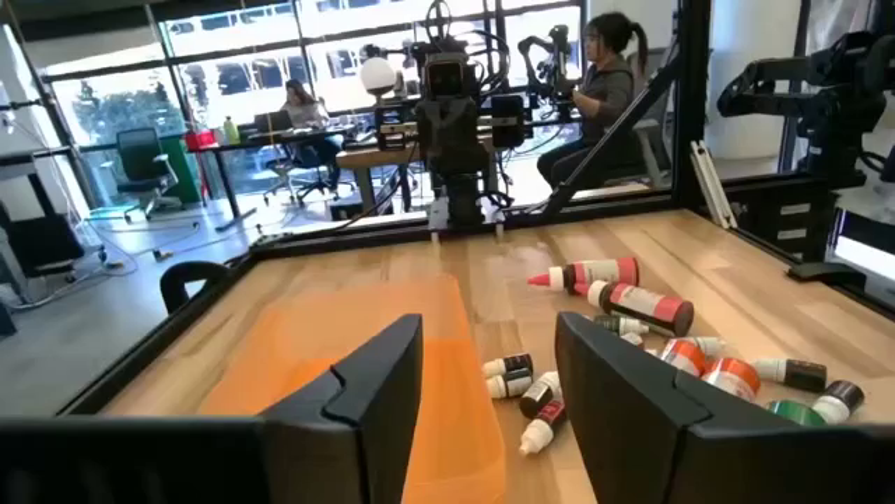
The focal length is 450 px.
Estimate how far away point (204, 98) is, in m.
3.810
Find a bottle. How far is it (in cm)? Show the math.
Location: (625, 300)
Opposite edges: (578, 284), (691, 322)
Size in pixels = √((691 − 578)² + (322 − 284)²) = 119 px
True size ≈ 12.0 cm
Distance from the camera = focal length × true size ÷ size in pixels = 450 × 12.0 ÷ 119 = 45.4 cm
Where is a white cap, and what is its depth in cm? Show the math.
Location: (539, 433)
Opposite edges: (520, 452), (547, 425)
Size in pixels = √((547 − 520)² + (452 − 425)²) = 38 px
True size ≈ 2.6 cm
Distance from the camera = focal length × true size ÷ size in pixels = 450 × 2.6 ÷ 38 = 30.8 cm
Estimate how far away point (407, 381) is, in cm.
8.6
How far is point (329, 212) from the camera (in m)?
3.427
